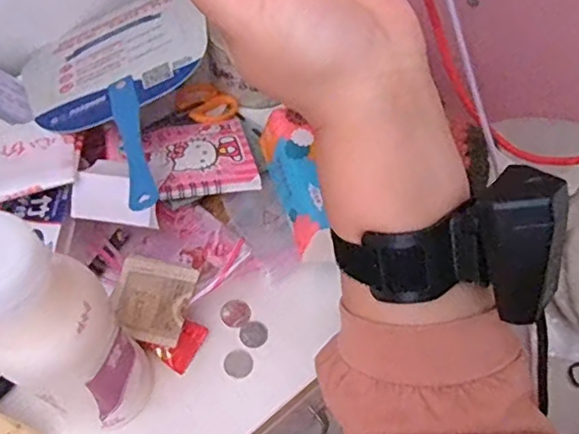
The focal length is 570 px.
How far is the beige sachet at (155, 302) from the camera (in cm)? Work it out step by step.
Endpoints: (164, 261), (138, 342)
Real size ≈ 5.5 cm
Apparent size = sqrt((164 - 138)^2 + (342 - 261)^2) = 85 px
Depth = focal length * real size / apparent size = 570 * 5.5 / 85 = 36.9 cm
